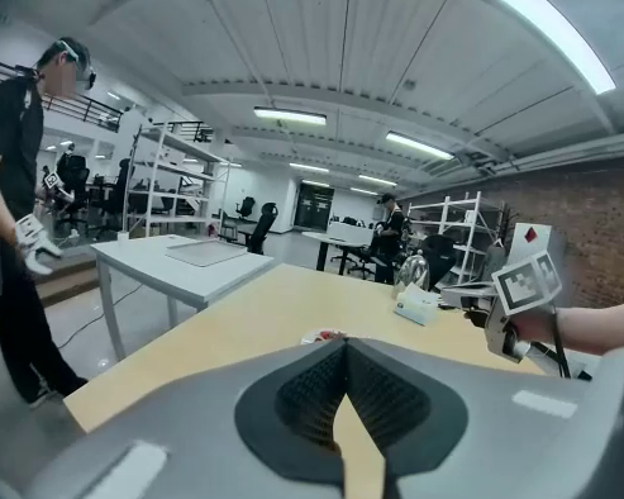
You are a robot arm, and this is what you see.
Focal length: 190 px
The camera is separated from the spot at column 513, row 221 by 203.9 cm.
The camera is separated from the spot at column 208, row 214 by 407.5 cm.
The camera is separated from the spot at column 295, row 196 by 542.6 cm.
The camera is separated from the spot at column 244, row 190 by 531.4 cm.
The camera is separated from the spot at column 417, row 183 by 448.0 cm.
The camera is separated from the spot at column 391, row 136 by 248.5 cm.
